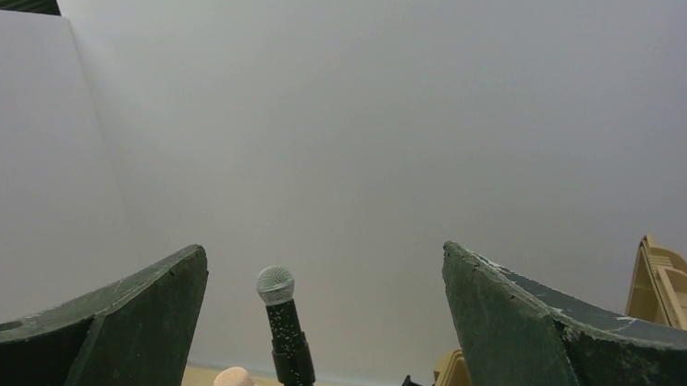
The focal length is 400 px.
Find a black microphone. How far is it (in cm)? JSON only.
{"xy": [294, 369], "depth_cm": 50.2}
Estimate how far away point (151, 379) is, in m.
0.101
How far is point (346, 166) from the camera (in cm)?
76.5
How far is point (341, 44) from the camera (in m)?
0.697
